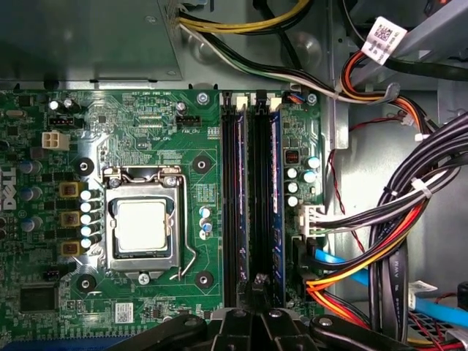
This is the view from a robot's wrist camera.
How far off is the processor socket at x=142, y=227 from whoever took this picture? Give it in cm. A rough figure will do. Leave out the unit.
18
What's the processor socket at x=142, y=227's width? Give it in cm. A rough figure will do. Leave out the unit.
3
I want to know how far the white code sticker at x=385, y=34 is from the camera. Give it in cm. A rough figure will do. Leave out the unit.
12
